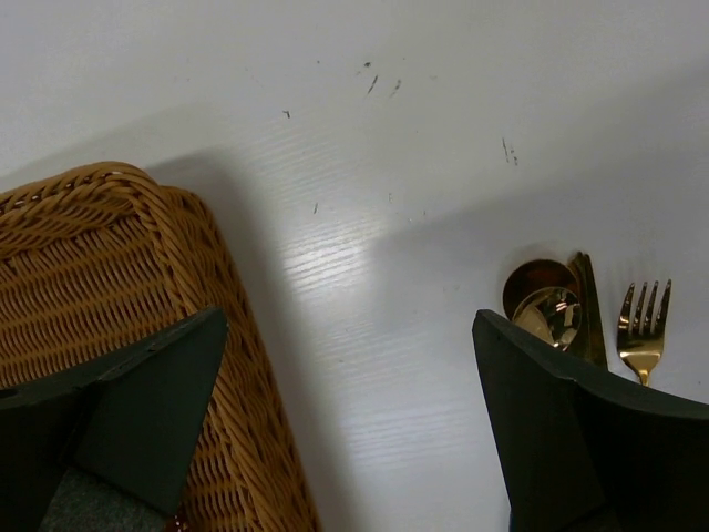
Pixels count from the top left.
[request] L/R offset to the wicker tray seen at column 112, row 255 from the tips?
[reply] Left 165 millimeters
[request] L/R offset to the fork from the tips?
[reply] Right 155 millimeters
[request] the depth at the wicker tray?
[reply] ~292 millimeters
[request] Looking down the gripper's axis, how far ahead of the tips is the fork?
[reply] ~37 millimeters
